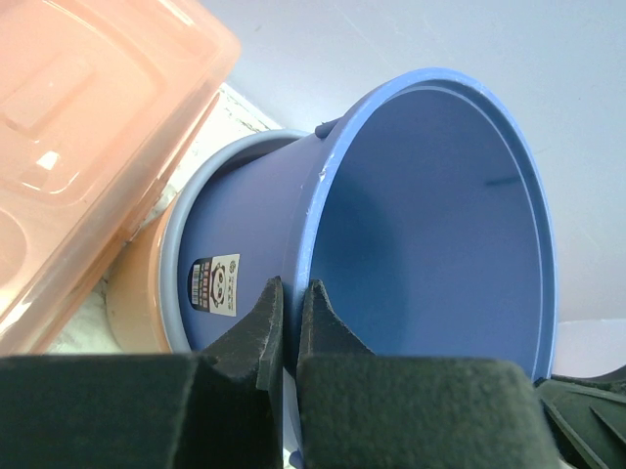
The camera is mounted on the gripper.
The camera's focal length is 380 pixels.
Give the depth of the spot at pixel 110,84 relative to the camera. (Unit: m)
0.323 metres
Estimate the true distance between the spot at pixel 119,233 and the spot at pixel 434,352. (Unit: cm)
30.7 centimetres
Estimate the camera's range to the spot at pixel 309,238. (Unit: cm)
13.6 centimetres
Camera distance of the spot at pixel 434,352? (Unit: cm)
30.8 centimetres
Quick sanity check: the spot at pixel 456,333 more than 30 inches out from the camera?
no
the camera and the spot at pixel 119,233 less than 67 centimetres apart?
yes
